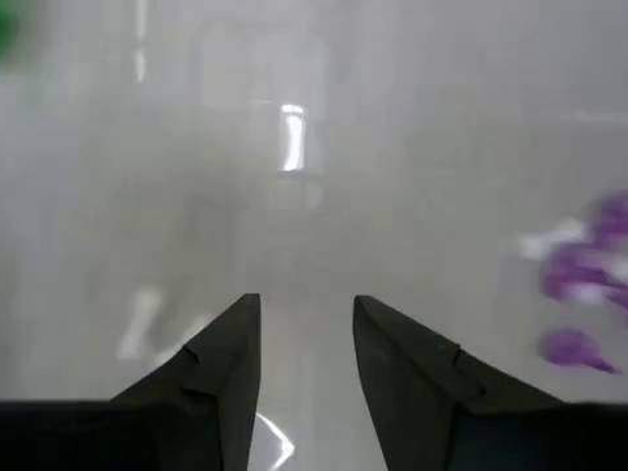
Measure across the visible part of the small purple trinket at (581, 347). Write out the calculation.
Real size ≈ 1.3 cm
Edge pixels: (579, 365), (584, 333)
Apparent size = √((584 - 579)² + (365 - 333)²) = 32 px
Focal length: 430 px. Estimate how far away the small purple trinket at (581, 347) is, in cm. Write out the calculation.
Distance = focal length × real size / apparent size = 430 × 1.3 / 32 = 17.5 cm
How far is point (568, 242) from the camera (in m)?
0.161
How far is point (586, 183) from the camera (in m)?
0.159
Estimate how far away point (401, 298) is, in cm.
15.6
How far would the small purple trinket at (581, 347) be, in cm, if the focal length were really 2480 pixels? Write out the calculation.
Distance = focal length × real size / apparent size = 2480 × 1.3 / 32 = 100.8 cm
